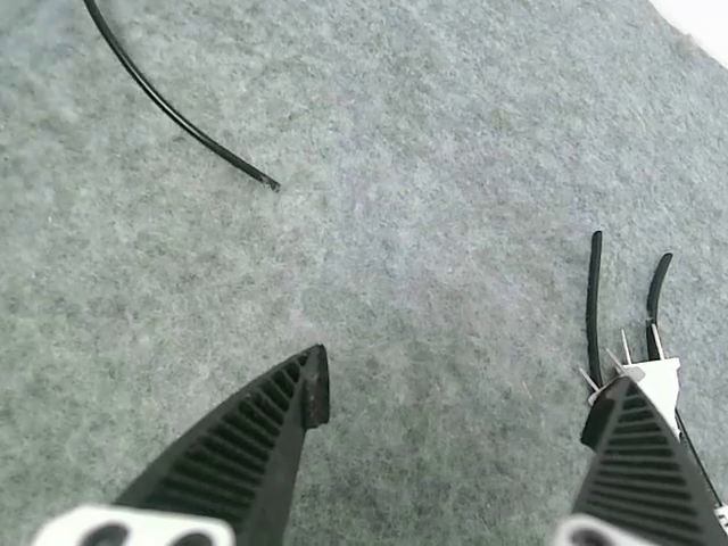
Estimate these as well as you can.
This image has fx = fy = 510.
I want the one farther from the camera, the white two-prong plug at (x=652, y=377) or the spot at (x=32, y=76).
white two-prong plug at (x=652, y=377)
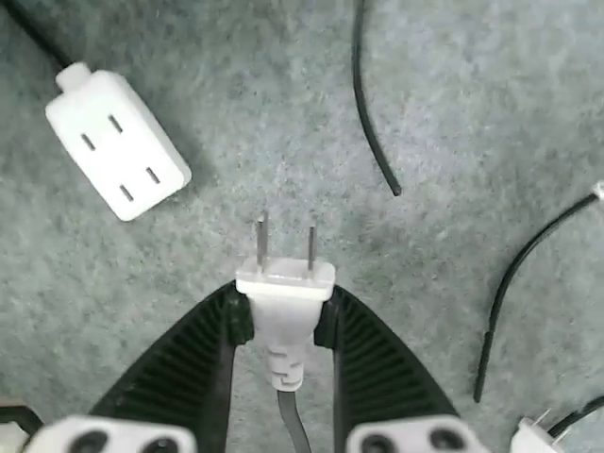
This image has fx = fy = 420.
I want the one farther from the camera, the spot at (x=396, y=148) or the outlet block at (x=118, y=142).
spot at (x=396, y=148)
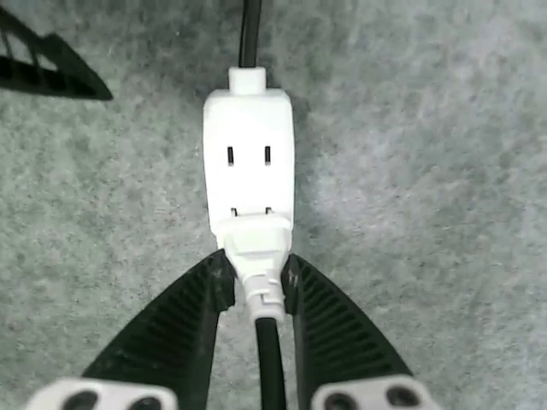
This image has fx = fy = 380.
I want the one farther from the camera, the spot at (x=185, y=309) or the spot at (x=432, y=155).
spot at (x=432, y=155)
